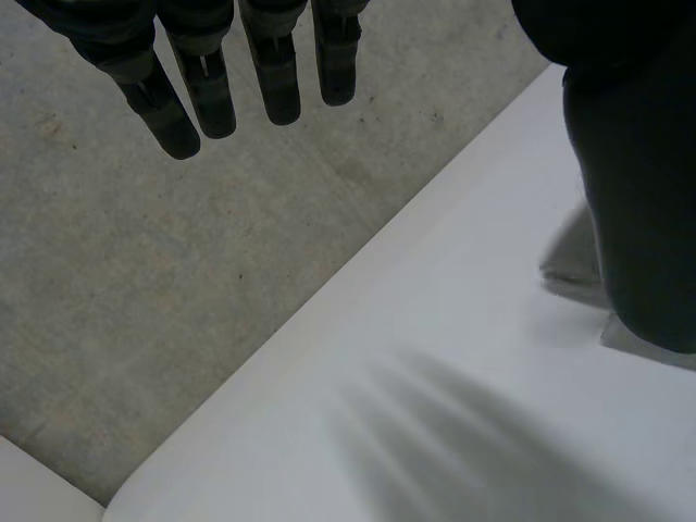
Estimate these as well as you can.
(1) Work out how far pixel (280, 300) is from the camera's viewpoint. I need it in centimetres. A rough figure will do. Use a full sentence.
Solution: The distance from the camera to pixel (280, 300) comes out to 67 cm.
(2) Is pixel (456, 491) nearer the camera than pixel (385, 408) is? Answer yes or no.
Solution: Yes.
(3) Estimate the true distance between pixel (620, 404) and pixel (178, 468). I need it in centimetres. A rough figure will do. Use a full sentence.
Solution: Pixel (178, 468) lies at a distance from pixel (620, 404) of about 48 cm.
(4) Any idea how far pixel (548, 374) is from pixel (211, 148)? I need it in centimetres. A rough figure will do. Tell me briefly.
Solution: distance from pixel (548, 374) to pixel (211, 148) is roughly 54 cm
(5) pixel (548, 374) vs pixel (211, 148), which is further away
Use a full sentence.
Solution: As for pixel (548, 374) and pixel (211, 148), the farther away is pixel (211, 148).
(6) Between pixel (620, 404) and pixel (178, 468), which is further from where the shot was taken? Use a full sentence.
Solution: Checking pixel (178, 468) against pixel (620, 404), the farther from the camera turns out to be pixel (178, 468).
